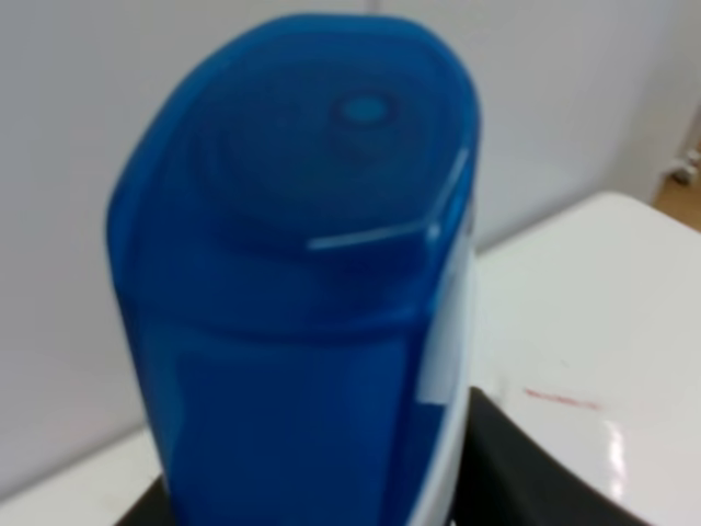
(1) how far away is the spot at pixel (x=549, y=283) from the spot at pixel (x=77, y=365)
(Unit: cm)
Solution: ~39.5 centimetres
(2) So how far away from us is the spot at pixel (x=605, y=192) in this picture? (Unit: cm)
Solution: ~73.3 centimetres
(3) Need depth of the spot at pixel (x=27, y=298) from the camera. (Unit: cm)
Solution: ~33.2 centimetres
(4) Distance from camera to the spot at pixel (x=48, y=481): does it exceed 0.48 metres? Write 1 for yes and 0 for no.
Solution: 0
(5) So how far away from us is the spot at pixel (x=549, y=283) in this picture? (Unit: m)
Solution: ~0.592 metres
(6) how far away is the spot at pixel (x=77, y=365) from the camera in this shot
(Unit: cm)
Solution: ~37.5 centimetres
